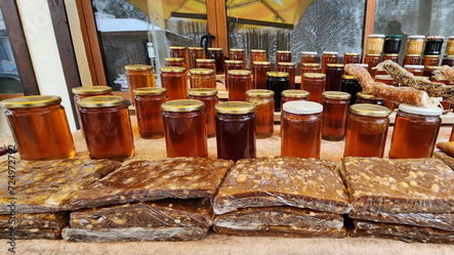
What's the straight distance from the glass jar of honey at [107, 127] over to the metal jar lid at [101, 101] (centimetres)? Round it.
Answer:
5
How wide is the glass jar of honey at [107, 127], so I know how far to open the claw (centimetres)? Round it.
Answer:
8
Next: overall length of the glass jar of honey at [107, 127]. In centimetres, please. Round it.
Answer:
12
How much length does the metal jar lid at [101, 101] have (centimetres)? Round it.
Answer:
8
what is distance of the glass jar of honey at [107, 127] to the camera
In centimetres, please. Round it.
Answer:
51
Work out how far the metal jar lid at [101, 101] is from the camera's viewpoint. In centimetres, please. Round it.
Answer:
49
